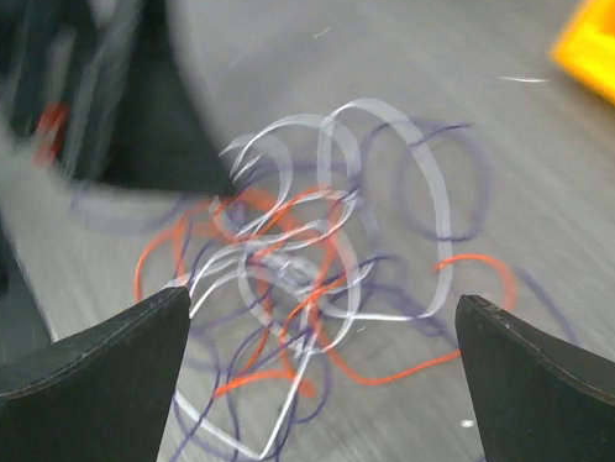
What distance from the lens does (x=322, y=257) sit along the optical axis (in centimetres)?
32.1

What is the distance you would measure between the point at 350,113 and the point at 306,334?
0.17m

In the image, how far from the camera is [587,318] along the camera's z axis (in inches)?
10.82

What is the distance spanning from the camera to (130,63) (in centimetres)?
18.9

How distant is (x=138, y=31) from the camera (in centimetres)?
18.4

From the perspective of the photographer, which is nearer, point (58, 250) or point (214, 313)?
point (214, 313)

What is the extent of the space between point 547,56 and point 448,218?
0.15 meters

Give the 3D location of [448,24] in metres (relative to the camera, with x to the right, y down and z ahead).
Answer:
(0.110, -0.161, 0.377)

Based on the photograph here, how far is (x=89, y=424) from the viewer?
0.09 m

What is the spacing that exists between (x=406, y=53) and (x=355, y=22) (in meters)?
0.05

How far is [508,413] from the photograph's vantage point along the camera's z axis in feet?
0.34

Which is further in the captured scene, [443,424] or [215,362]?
[215,362]

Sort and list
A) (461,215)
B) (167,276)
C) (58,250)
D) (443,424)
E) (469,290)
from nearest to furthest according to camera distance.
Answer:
1. (443,424)
2. (469,290)
3. (461,215)
4. (167,276)
5. (58,250)

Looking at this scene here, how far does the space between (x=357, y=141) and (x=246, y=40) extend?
140mm

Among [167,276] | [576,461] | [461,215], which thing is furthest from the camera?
[167,276]

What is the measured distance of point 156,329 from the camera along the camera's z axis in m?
0.12

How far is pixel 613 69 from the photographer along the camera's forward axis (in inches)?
11.44

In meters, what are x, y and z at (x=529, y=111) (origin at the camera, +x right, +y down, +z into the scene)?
(0.155, -0.084, 0.334)

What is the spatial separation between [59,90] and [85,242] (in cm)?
17.9

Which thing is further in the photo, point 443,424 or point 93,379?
point 443,424

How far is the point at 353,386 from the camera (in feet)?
0.94

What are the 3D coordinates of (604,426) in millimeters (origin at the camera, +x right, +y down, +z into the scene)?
(43, 29, 67)

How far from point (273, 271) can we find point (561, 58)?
23.4 centimetres
